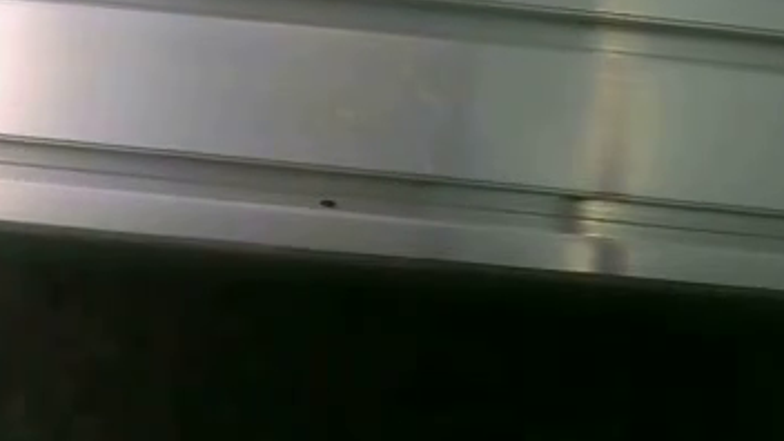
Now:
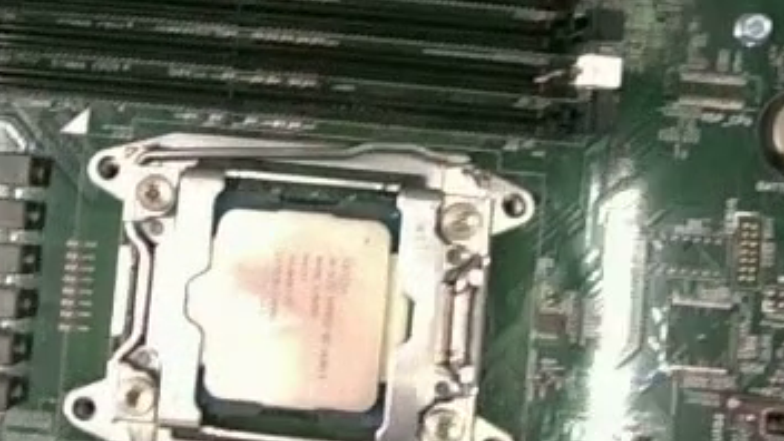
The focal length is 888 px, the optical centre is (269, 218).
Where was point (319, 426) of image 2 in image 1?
out of view
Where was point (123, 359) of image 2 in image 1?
out of view
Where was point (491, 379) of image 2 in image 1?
out of view
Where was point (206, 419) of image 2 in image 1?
out of view
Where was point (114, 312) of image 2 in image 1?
out of view
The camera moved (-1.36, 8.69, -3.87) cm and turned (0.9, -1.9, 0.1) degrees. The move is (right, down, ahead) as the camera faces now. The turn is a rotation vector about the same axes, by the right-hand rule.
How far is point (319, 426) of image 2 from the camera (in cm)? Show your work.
Match in image 1: out of view, so can't triangulate
Depth: about 19.9 cm
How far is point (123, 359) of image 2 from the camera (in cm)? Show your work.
Match in image 1: out of view, so can't triangulate
Depth: about 20.1 cm
